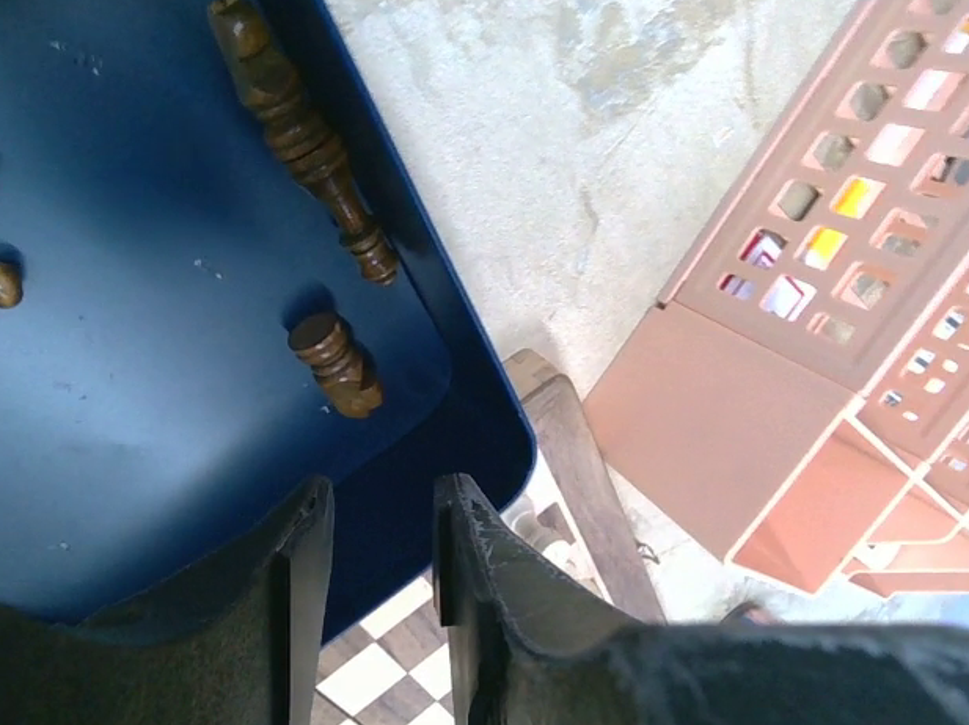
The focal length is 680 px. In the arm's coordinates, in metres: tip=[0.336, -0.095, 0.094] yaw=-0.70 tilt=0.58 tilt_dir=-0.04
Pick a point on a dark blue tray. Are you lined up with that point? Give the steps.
Dark blue tray: pixel (13, 455)
Going straight down, the gripper lands at: (292, 359)
Error right in the image ≈ -0.079 m
Error up in the image ≈ -0.018 m
Image right, in the arm's axes = (cos(yaw), sin(yaw)) = (cos(-0.70), sin(-0.70)) = (0.765, -0.644)
Image up, in the arm's axes = (-sin(yaw), cos(yaw)) = (0.644, 0.765)
Move = error right * image right + error up * image up = -0.079 * (0.765, -0.644) + (-0.018) * (0.644, 0.765) = (-0.072, 0.037) m
New position = tip + move = (0.336, -0.095) + (-0.072, 0.037) = (0.264, -0.058) m
Length of the move = sqrt((-0.072)^2 + 0.037^2) = 0.081 m
Lined up (within 0.02 m)? 0.081 >= 0.02, so no
